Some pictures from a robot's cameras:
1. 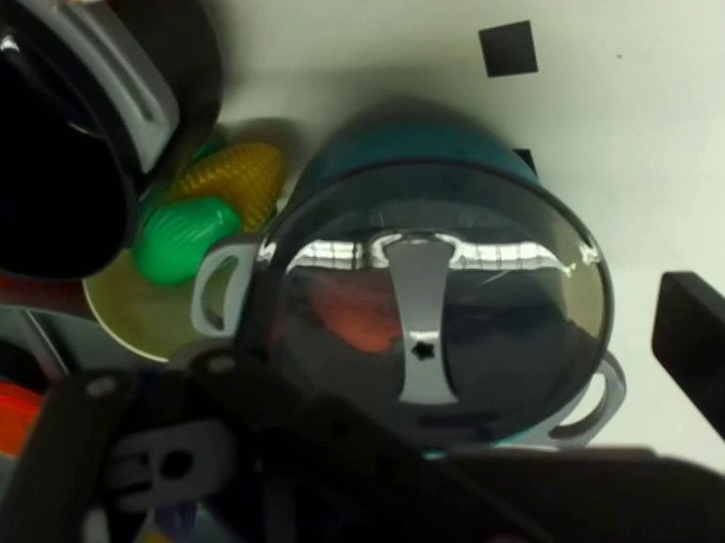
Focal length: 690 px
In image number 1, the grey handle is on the left.
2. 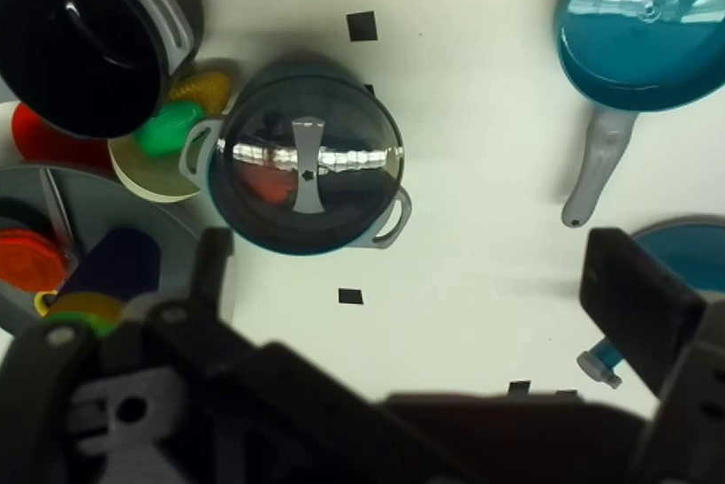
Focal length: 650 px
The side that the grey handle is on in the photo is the right.
